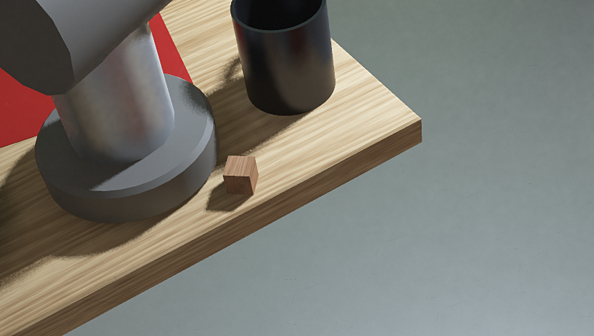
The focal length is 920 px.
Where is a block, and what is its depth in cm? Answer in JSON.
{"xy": [240, 175], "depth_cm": 67.4}
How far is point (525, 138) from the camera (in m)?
1.966
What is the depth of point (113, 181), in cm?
66.3
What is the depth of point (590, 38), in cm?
216.4
